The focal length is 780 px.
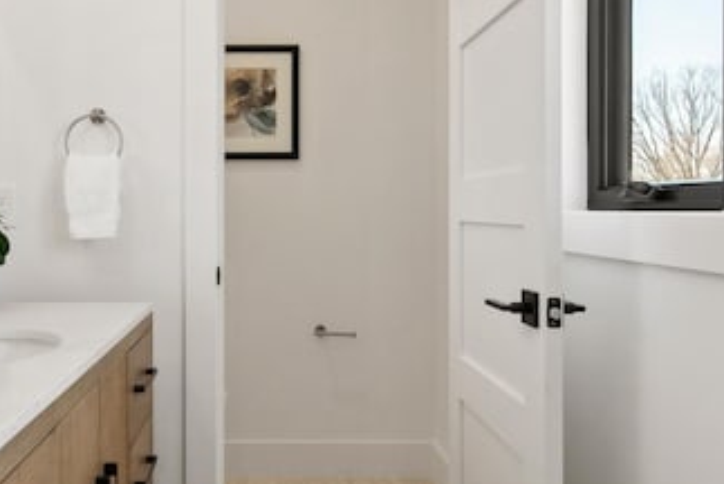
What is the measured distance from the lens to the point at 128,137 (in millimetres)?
2088

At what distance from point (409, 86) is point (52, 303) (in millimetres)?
1714

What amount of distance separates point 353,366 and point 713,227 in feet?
6.86

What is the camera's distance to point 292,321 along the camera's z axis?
319 centimetres

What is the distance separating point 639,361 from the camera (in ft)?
5.13

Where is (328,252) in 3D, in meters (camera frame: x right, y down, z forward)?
(-0.15, 0.04, 3.18)

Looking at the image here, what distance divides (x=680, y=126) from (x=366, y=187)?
166 cm

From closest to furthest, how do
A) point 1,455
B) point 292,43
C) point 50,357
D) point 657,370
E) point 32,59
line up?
point 1,455
point 50,357
point 657,370
point 32,59
point 292,43

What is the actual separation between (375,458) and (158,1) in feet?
6.58

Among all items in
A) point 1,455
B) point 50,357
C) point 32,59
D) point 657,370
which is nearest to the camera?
point 1,455

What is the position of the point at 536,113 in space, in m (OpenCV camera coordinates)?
(0.32, -0.24, 1.47)

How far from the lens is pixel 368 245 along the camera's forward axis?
10.5 ft

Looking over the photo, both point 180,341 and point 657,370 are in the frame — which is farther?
point 180,341

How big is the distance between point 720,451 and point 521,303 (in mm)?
398

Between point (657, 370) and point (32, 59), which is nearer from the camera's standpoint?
point (657, 370)

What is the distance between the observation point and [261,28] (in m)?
3.08

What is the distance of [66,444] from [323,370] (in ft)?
6.83

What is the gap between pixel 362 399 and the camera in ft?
10.6

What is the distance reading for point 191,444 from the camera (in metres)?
2.20

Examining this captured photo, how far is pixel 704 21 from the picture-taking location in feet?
4.98

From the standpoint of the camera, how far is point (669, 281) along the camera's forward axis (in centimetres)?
144

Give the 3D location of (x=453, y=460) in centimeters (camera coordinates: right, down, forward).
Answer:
(23, 57, 217)

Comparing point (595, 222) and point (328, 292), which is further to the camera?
point (328, 292)
